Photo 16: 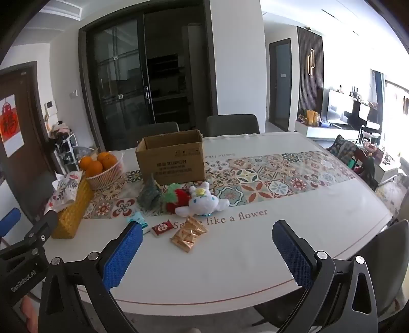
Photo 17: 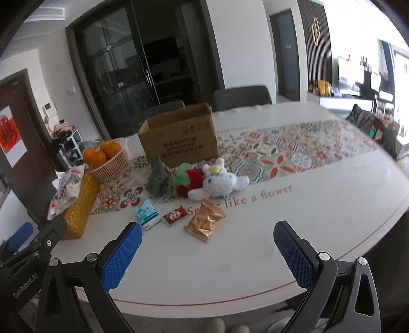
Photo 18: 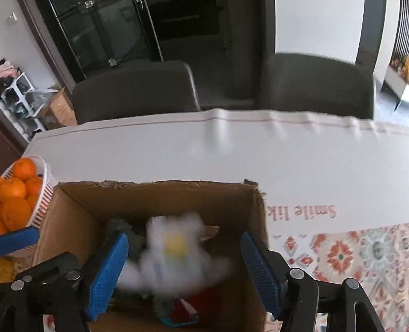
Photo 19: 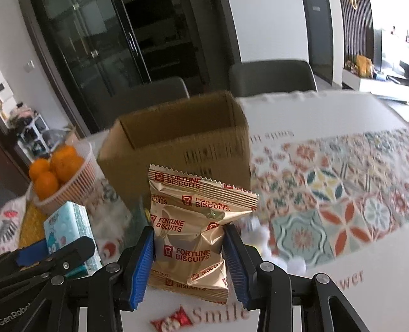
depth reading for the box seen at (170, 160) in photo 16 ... 21in
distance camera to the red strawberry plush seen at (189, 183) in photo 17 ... 16in
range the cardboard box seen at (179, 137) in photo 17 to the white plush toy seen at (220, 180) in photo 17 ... 8in
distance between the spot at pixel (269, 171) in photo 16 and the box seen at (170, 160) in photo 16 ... 15in
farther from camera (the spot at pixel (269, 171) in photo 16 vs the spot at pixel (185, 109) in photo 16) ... the spot at pixel (185, 109) in photo 16
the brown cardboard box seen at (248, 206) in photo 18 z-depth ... 8in
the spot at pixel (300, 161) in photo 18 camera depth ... 15in
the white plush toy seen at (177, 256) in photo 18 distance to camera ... 8in
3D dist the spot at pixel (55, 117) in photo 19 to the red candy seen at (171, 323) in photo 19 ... 78in
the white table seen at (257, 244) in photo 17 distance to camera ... 11in
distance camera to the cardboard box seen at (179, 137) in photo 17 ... 19in
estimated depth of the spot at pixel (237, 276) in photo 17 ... 9in
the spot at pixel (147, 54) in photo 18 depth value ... 49in
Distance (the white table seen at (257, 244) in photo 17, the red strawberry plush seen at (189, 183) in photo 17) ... 9in
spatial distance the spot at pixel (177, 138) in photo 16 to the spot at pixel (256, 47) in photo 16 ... 61in
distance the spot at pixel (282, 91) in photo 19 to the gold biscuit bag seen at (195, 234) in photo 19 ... 29in
